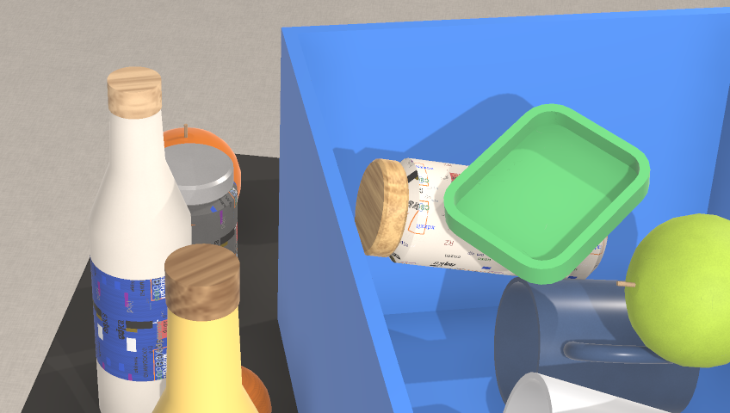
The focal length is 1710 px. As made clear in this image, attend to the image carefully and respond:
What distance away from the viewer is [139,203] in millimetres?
973

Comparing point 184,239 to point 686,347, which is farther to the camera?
point 184,239

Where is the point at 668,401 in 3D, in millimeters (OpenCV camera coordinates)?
(178, 114, 1005)

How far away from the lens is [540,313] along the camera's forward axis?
978 mm

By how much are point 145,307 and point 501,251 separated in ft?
0.706

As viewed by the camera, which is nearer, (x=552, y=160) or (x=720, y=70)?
(x=552, y=160)

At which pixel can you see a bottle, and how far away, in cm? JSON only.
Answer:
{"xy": [133, 246], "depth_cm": 97.9}

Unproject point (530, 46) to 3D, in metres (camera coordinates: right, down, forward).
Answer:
(0.103, -0.100, 1.065)

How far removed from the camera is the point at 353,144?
108.2cm

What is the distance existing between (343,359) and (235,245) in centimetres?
28.5

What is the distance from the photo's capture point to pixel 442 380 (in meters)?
1.103

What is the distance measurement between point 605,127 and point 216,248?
47.2 cm

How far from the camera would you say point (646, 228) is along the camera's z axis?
115.9 cm

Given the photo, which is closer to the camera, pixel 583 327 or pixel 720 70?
pixel 583 327

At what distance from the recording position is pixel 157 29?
11.490 feet

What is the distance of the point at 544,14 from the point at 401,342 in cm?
256.8

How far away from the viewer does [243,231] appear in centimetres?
124.3

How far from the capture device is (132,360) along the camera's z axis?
3.358 feet

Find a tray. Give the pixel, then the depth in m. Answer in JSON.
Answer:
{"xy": [547, 193], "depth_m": 0.978}
